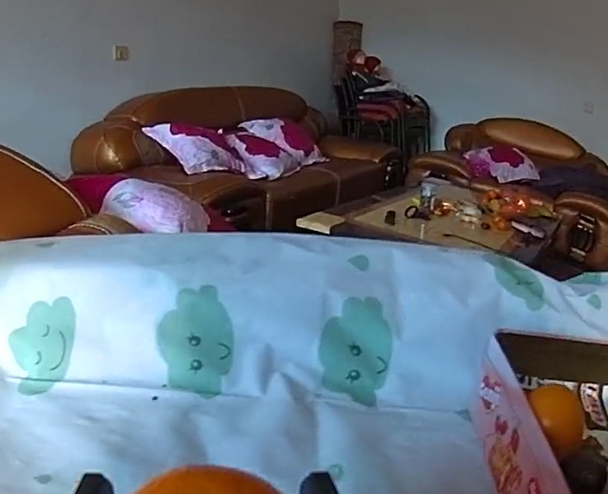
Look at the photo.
The spot at (181, 164) appears at a camera distance of 2.37 metres.
The spot at (252, 145) is at a depth of 2.72 metres.
The z-distance from the camera to the spot at (484, 121) is 3.85 metres.
From the look of it, the spot at (122, 83) is 2.65 metres from the camera.
Seen from the camera, of the spot at (275, 444) and the spot at (189, 486) the further one is the spot at (275, 444).
Relative to the camera, the spot at (338, 25) sits at a depth of 4.49 metres.
